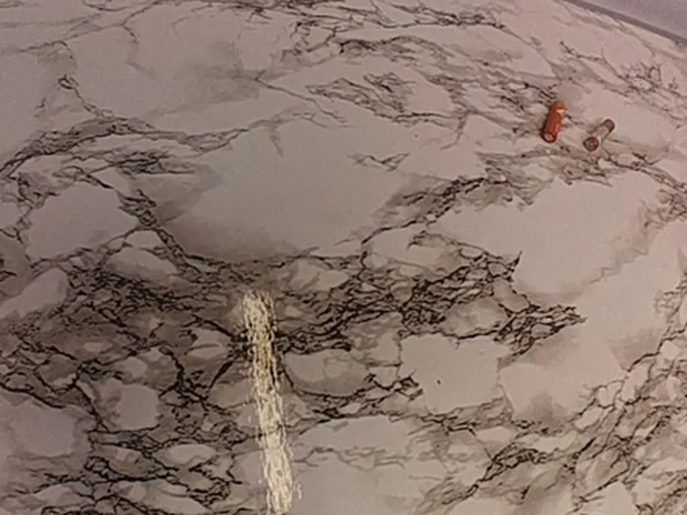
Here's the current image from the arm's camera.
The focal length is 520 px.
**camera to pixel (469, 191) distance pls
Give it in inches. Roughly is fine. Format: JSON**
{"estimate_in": 12}

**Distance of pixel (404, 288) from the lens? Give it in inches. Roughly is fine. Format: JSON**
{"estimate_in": 11}

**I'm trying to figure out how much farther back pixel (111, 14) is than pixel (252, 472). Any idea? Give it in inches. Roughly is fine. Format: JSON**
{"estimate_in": 3}

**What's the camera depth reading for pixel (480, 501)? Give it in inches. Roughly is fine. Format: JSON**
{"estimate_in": 9}

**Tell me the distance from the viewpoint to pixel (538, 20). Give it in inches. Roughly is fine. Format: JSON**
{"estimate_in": 17}

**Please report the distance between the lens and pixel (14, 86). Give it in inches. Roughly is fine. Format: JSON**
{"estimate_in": 10}

